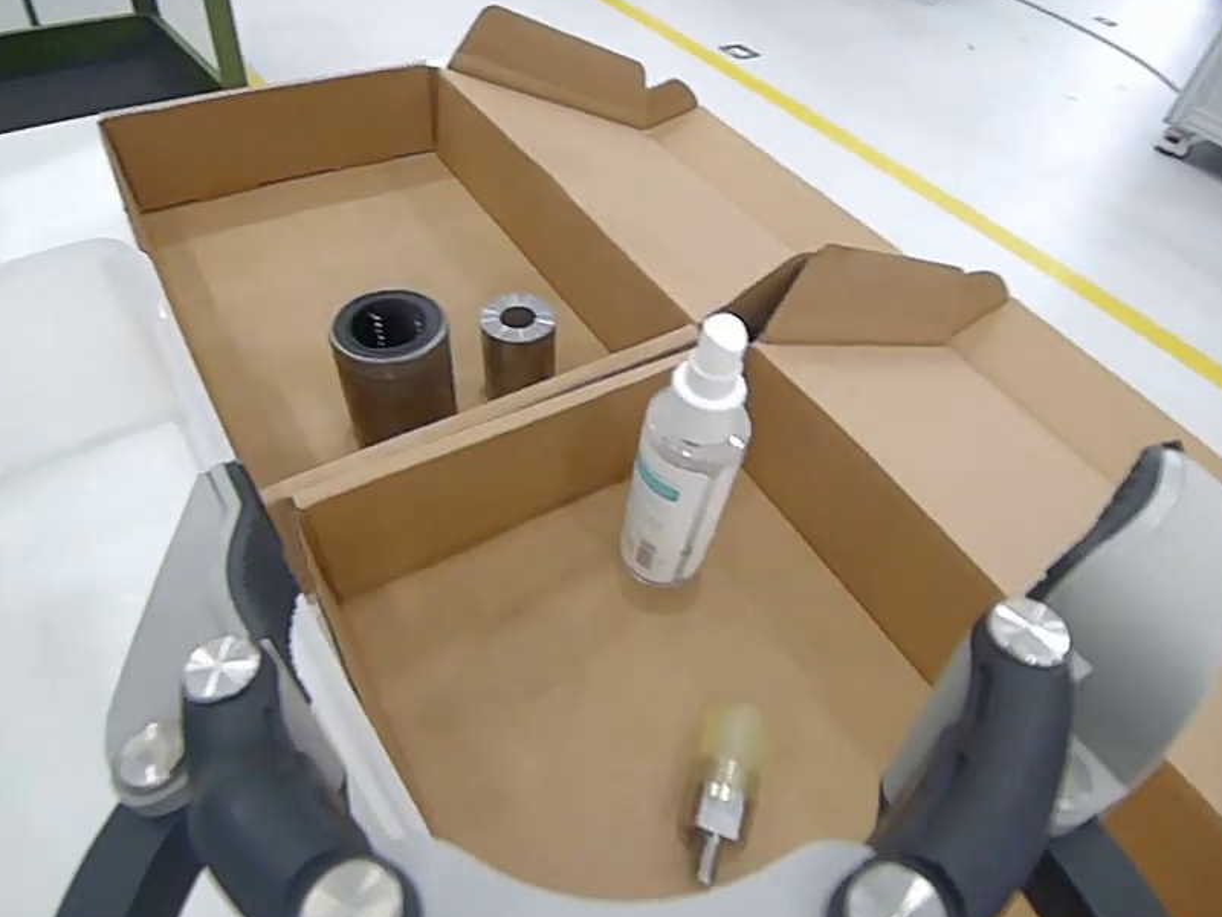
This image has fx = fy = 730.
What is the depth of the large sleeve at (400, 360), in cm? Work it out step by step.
Real size ≈ 5.0 cm
Opposite edges: (339, 378), (449, 347)
Apparent size = √((449 - 339)² + (378 - 347)²) = 114 px
Distance from the camera = focal length × real size / apparent size = 730 × 5.0 / 114 = 32.0 cm
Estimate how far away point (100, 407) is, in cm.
34.3
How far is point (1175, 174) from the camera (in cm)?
237.6
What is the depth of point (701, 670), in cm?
31.4
